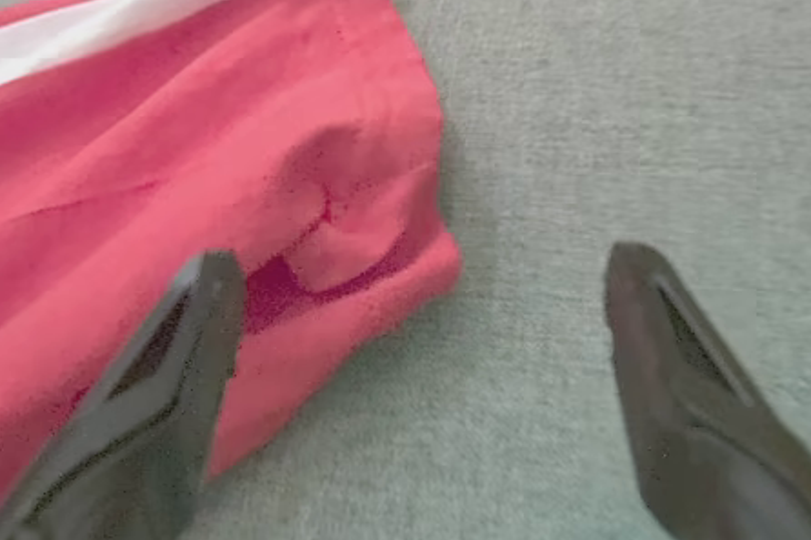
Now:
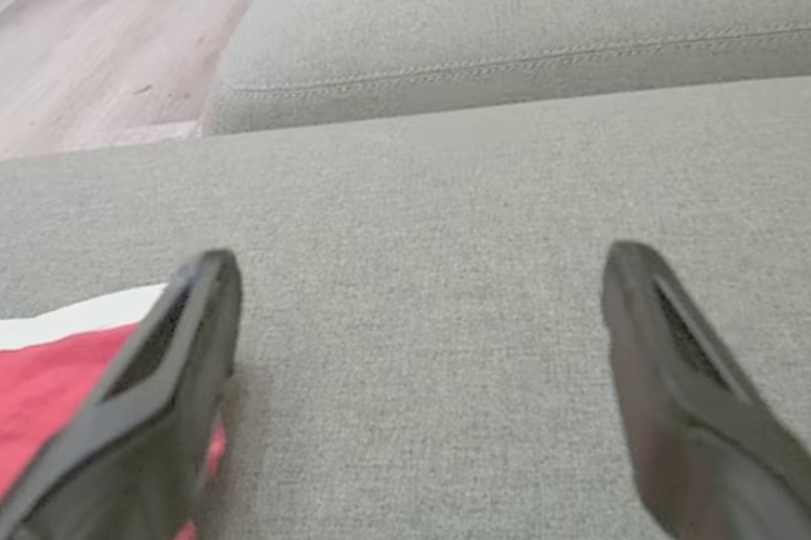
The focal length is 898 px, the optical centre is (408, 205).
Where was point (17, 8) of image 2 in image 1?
out of view
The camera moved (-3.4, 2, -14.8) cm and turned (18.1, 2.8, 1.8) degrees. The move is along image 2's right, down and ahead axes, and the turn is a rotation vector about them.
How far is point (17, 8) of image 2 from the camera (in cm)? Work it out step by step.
In image 1: out of view, so can't triangulate
Estimated depth ≈ 211.5 cm
